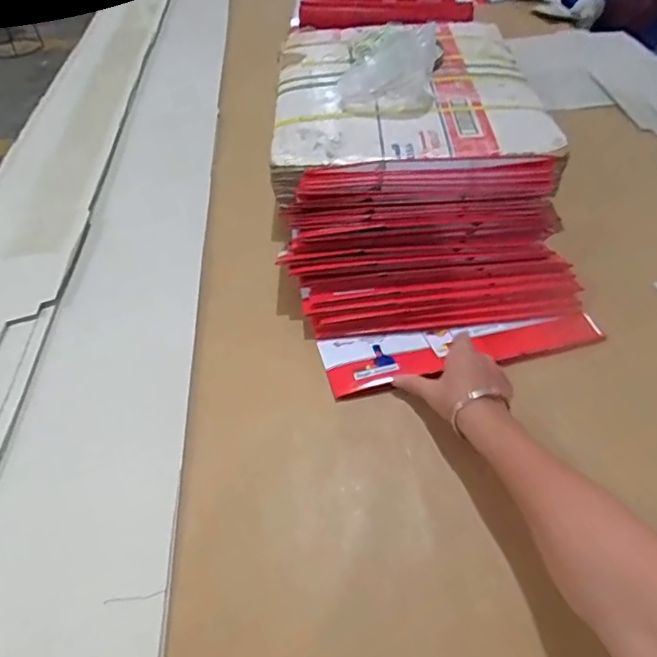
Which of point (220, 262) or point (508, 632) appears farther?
point (220, 262)

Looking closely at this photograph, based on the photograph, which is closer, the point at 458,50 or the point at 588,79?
the point at 458,50

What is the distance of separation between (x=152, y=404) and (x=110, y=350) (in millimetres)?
105

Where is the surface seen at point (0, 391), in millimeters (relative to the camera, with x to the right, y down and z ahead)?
(-371, 71, 604)

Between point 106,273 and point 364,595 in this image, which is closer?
point 364,595

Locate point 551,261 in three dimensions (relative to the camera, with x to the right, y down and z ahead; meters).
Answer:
(0.297, -0.090, 0.713)

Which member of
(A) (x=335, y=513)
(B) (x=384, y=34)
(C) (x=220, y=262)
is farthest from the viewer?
(B) (x=384, y=34)

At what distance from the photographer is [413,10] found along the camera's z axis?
3.674ft

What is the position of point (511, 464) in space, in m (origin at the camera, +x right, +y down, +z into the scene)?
(0.161, 0.120, 0.470)

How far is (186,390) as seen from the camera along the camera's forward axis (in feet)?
2.01

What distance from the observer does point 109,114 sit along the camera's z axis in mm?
1063

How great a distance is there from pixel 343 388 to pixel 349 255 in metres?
0.18

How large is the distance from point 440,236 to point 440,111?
0.909 feet

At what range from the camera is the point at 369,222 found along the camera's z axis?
2.332ft

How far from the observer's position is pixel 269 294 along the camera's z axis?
737mm

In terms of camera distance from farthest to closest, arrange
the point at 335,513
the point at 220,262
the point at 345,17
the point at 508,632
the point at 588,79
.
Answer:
the point at 588,79
the point at 345,17
the point at 220,262
the point at 335,513
the point at 508,632

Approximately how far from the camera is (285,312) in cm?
71.5

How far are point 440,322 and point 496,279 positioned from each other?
95 millimetres

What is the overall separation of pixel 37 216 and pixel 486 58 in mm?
838

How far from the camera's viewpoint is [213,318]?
2.296 feet

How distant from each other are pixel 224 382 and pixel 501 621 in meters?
0.37

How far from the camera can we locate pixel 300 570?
49.7 cm

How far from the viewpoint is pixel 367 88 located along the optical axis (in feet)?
2.79
